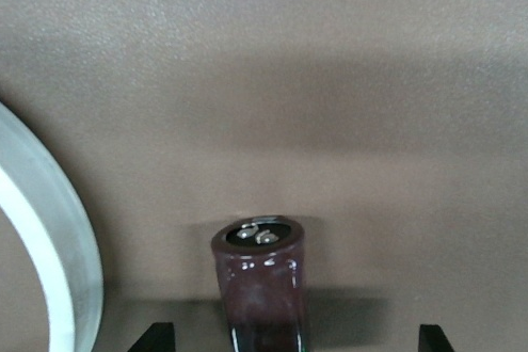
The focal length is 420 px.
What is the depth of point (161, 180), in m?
0.141
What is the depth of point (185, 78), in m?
0.131
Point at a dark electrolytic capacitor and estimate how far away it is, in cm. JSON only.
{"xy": [258, 251], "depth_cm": 12.4}
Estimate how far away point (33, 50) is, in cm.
12.5
